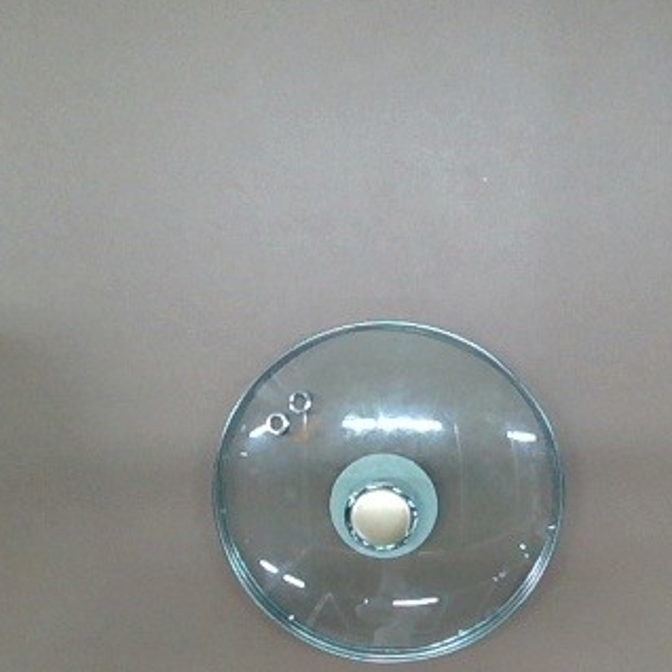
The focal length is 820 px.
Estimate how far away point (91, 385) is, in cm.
55.8
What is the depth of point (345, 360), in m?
0.551
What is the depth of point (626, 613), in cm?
57.3
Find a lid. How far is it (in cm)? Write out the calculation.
Location: (387, 484)
Opposite edges: (266, 371), (508, 613)
Size in pixels = sqrt((508 - 266)^2 + (613 - 371)^2) = 342 px
Physical size ≈ 23.7 cm
Depth = focal length * physical size / size in pixels = 820 * 23.7 / 342 = 56.8 cm
